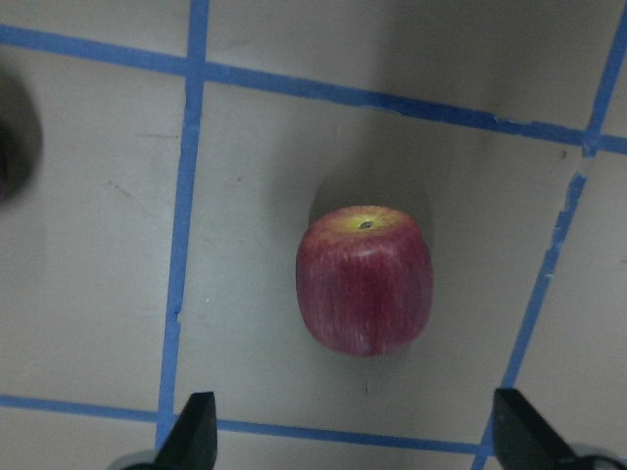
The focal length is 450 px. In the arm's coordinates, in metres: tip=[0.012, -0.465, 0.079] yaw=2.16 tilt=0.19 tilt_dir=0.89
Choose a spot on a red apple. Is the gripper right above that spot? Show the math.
Red apple: at (364, 273)
Where the gripper would land: (333, 311)
Gap right in the picture ≈ 0.015 m
Gap up in the picture ≈ 0.021 m
Picture right, in the arm's axes = (cos(yaw), sin(yaw)) = (cos(2.16), sin(2.16)) = (-0.556, 0.831)
Picture up, in the arm's axes = (-sin(yaw), cos(yaw)) = (-0.831, -0.556)
Move = gap right × picture right + gap up × picture up = 0.015 × (-0.556, 0.831) + 0.021 × (-0.831, -0.556) = (-0.026, 0.001) m
Goal = tip + move = (0.012, -0.465) + (-0.026, 0.001) = (-0.014, -0.464) m
Distance to move = √((-0.026)² + 0.001²) = 0.026 m
Lined up (within 0.02 m)? 0.026 ≥ 0.02, so no
